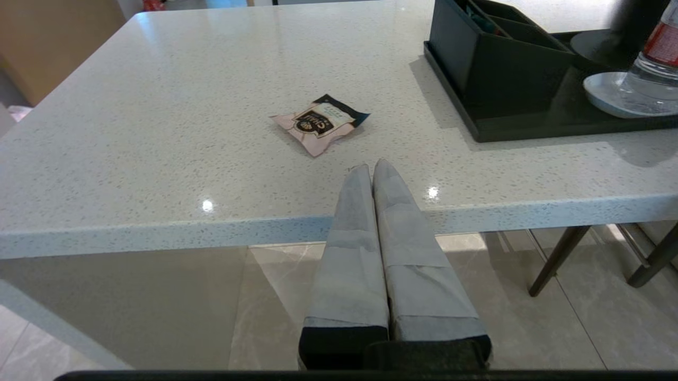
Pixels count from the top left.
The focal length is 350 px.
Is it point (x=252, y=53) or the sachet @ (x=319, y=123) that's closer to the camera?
The sachet @ (x=319, y=123).
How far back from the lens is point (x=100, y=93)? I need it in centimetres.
46.2 cm.
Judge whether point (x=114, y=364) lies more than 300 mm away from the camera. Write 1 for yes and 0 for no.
1
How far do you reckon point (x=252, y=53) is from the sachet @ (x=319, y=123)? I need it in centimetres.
25.2 cm.
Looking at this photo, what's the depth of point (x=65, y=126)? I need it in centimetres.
40.9 cm.
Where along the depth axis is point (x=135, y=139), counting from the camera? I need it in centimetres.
38.5 cm.
